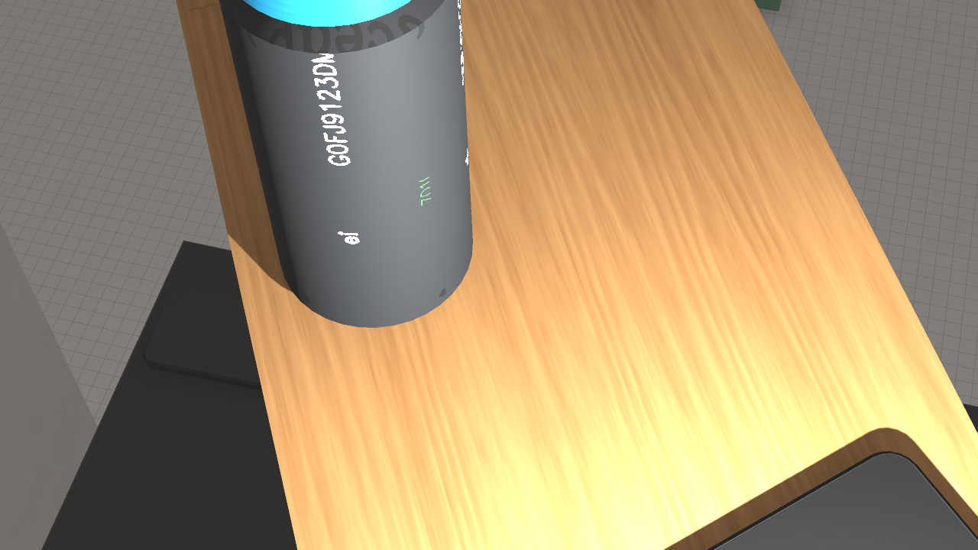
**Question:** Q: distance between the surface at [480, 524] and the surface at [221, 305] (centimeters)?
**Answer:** 71.6 cm.

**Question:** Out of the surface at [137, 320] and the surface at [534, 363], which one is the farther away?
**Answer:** The surface at [137, 320].

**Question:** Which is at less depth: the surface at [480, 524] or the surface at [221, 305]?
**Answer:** The surface at [480, 524].

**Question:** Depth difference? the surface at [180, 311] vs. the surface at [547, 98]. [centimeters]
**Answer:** 59.2 cm.

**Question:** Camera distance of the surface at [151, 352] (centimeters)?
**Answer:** 112.2 cm.

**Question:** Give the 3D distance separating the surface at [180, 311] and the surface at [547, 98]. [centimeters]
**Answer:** 64.8 cm.

